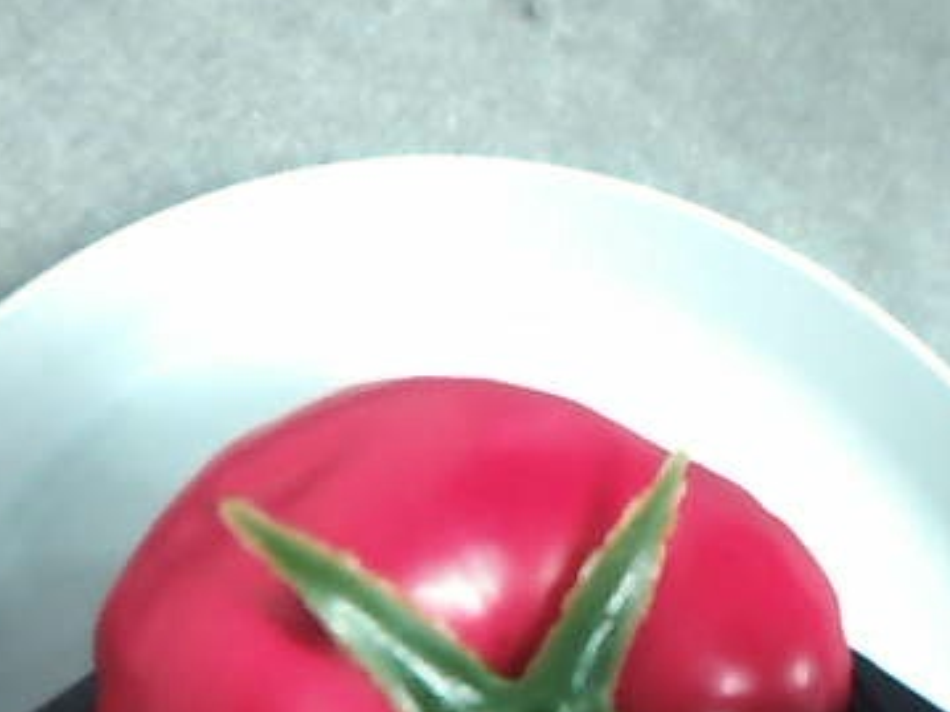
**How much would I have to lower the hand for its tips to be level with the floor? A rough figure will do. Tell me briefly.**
The drop is 5 centimeters.

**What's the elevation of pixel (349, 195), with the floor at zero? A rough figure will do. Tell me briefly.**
It's 2 centimeters up.

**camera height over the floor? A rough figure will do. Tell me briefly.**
The camera is at 17 centimeters.

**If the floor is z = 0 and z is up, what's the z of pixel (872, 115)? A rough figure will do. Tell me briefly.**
It's 0 centimeters up.

